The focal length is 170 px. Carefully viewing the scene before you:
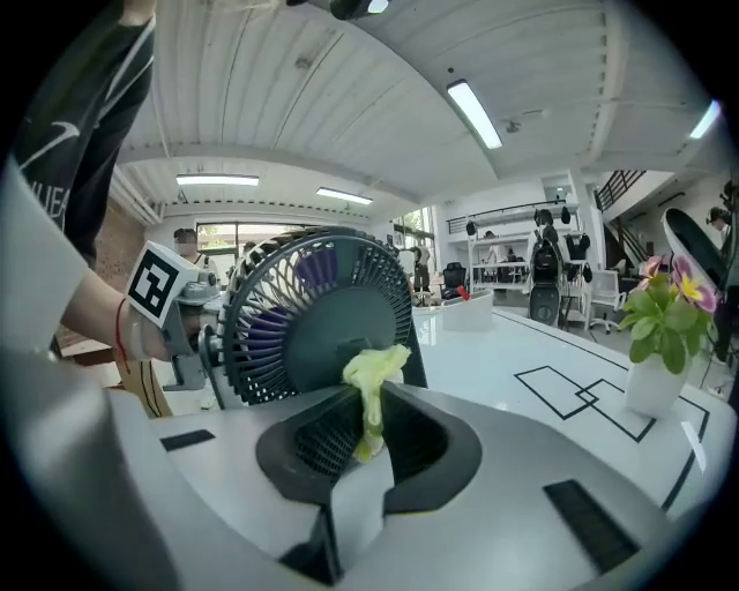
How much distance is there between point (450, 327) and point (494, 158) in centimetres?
348.0

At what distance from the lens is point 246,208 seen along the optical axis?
3085 mm

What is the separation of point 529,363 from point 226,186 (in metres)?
4.18

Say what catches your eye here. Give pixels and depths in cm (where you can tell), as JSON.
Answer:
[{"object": "white table", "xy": [508, 345], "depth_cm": 28.1}, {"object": "grey desk fan", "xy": [319, 311]}, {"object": "small yellow cloth", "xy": [378, 367]}]

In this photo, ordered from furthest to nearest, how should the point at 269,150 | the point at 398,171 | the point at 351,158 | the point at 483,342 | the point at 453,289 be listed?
1. the point at 453,289
2. the point at 398,171
3. the point at 351,158
4. the point at 269,150
5. the point at 483,342

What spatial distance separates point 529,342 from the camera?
27.2 centimetres

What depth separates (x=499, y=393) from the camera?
0.17 m

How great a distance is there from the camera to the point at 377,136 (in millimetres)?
1866

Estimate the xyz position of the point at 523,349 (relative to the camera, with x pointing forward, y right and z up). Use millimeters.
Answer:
(254, 275, -94)

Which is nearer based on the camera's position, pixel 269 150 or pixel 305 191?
pixel 269 150

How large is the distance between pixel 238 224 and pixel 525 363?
494.4 centimetres

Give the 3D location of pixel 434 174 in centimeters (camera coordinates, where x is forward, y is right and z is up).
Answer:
(282.7, 117.1, 236.3)

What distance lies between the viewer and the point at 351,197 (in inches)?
118.96

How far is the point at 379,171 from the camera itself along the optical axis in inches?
108.19

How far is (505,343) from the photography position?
29.4cm

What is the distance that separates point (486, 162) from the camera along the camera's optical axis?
2.06 m

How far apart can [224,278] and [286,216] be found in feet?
6.89

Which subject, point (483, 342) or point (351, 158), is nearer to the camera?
point (483, 342)
